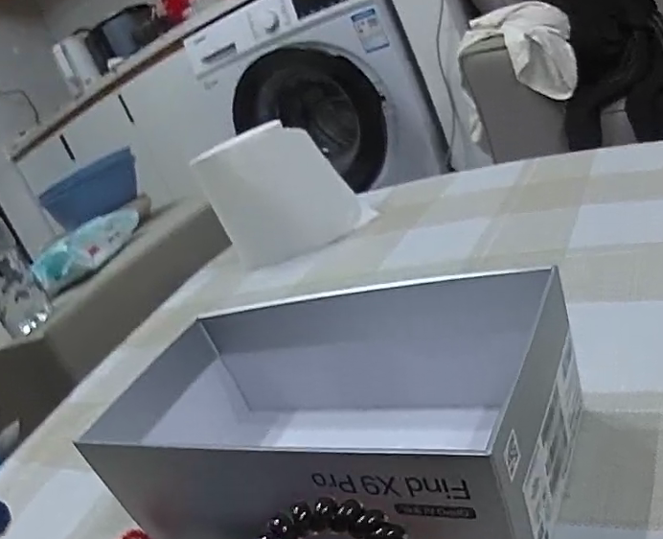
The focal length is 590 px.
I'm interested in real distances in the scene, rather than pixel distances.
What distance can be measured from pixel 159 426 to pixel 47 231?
247.7cm

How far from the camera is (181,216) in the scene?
0.745 meters

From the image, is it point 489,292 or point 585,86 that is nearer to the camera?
point 489,292

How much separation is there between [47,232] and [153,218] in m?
1.858

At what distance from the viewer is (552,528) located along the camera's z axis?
0.548ft

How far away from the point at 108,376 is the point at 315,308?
0.937ft

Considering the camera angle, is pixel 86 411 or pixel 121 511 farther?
pixel 86 411

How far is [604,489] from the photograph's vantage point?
0.178 m

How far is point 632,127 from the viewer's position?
1.046 metres

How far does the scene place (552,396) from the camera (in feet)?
0.571

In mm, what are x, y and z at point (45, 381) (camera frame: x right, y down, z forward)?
(-300, 102, 562)

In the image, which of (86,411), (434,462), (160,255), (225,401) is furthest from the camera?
(160,255)

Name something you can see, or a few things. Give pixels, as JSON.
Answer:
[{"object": "open grey box", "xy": [360, 441]}]

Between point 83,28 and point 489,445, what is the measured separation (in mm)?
2844

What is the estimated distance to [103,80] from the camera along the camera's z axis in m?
1.901

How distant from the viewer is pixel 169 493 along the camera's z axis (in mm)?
208

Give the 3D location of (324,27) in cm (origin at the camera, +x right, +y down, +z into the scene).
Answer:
(-1.9, -63.0, 143.4)

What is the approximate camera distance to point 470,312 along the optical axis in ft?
0.734
